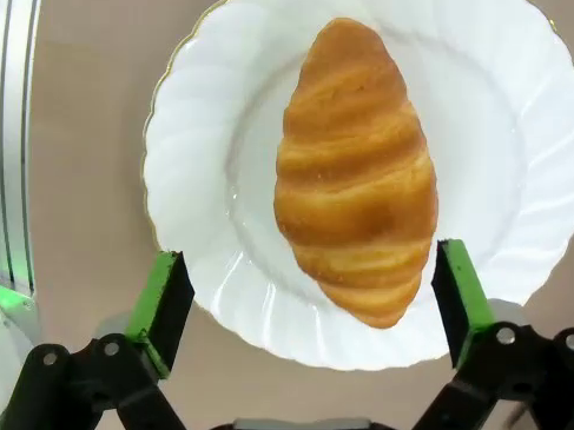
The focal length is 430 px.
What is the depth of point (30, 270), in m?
0.405
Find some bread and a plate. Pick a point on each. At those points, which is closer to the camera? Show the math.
Bread: at (355, 169), depth ≈ 15.4 cm
Plate: at (487, 110), depth ≈ 18.0 cm
Compare the depths: 15.4 < 18.0
Answer: bread
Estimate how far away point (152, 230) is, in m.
0.216
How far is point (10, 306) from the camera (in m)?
0.424
